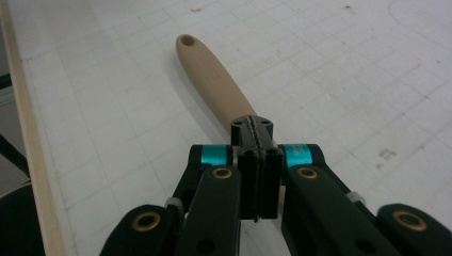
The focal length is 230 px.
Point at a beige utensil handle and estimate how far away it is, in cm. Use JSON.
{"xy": [212, 81], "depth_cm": 14.5}
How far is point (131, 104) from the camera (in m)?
0.154
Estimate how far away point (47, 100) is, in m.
0.159
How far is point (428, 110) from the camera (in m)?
0.143
